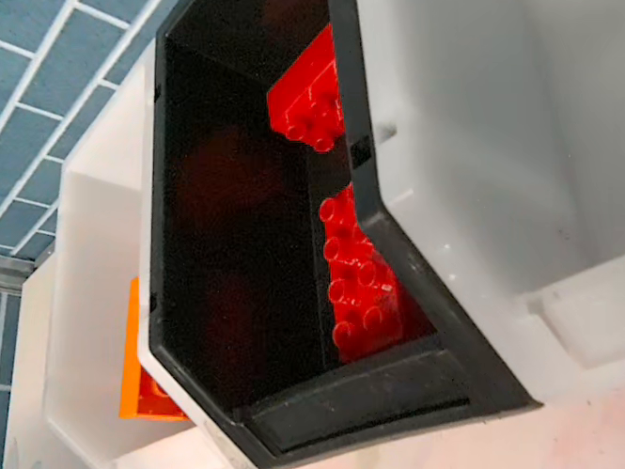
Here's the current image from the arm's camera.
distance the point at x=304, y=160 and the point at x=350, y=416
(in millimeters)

137 mm

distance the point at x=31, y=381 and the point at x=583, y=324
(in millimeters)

566 mm

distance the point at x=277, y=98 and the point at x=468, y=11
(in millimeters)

110 mm

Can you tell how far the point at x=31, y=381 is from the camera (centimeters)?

59.2 cm

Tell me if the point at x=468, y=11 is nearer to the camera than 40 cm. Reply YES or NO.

YES

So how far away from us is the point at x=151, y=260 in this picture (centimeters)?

24.5 cm

